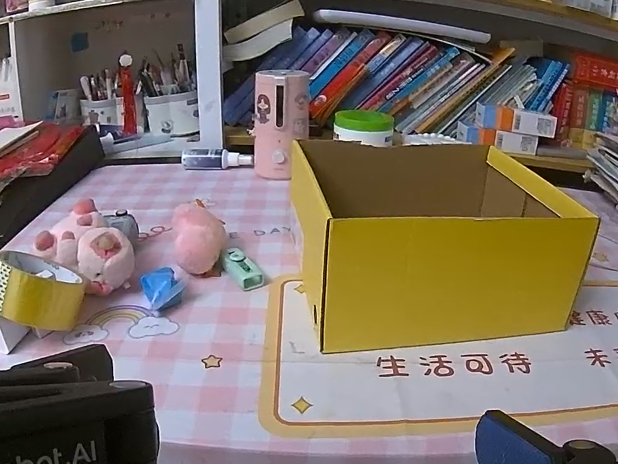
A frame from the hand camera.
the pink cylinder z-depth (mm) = 678
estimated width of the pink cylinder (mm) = 83
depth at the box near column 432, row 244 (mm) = 361
